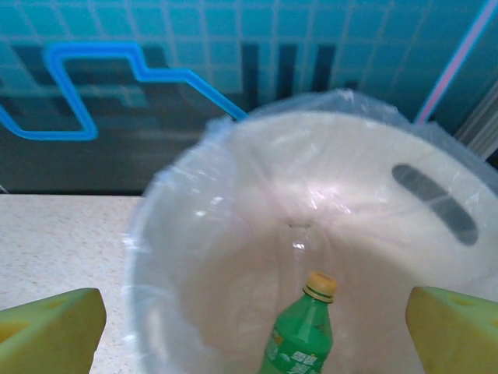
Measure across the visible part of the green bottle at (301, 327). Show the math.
Real size ≈ 5.7 cm
Endpoints: (277, 318), (331, 338)
Size in the image = √((331 - 277)² + (338 - 318)²) = 58 px
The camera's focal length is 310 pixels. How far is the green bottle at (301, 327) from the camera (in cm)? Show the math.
Distance from the camera = focal length · real size / size in the image = 310 · 5.7 / 58 = 30.5 cm
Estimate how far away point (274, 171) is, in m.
0.30
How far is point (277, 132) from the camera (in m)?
0.27
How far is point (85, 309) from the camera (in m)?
0.08
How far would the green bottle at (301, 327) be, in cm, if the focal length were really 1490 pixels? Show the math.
Distance from the camera = focal length · real size / size in the image = 1490 · 5.7 / 58 = 146.4 cm
